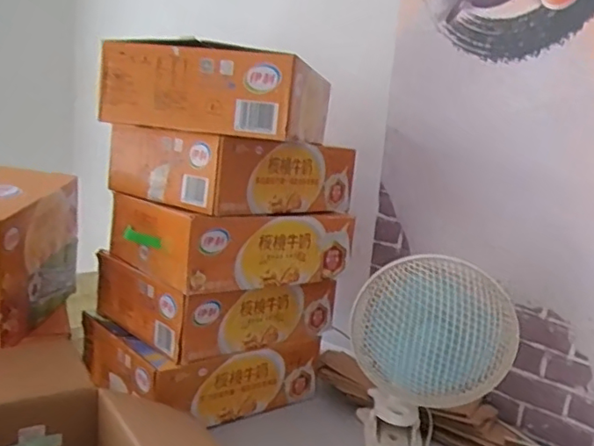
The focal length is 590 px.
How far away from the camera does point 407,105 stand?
1.02m

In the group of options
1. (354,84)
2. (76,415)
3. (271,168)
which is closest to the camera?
(76,415)

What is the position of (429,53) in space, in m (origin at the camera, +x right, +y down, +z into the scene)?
(0.220, -0.282, 0.983)

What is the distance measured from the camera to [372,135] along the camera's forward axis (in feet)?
4.63

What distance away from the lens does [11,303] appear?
873 mm

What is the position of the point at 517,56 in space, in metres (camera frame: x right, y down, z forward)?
(0.332, -0.251, 0.890)

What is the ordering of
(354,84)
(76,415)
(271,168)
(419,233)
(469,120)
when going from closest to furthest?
(76,415)
(271,168)
(469,120)
(419,233)
(354,84)

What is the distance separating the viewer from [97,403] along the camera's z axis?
72.5cm

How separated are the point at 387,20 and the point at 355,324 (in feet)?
2.40

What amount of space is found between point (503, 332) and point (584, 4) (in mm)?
468

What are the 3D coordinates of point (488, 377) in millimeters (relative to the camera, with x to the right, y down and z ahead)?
(262, 212, 809)

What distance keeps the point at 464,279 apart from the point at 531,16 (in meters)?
0.41

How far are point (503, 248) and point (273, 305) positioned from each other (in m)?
0.38

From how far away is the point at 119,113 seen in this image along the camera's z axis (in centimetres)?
76.4

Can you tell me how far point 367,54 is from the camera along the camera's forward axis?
129.6 cm

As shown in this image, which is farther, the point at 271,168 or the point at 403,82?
the point at 403,82

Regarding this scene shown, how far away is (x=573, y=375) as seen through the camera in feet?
2.89

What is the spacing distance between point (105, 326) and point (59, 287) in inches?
4.97

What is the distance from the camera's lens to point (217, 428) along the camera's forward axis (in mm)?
903

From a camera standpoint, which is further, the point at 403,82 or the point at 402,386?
the point at 403,82

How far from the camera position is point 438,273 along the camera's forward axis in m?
0.78

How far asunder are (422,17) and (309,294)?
49.5 centimetres
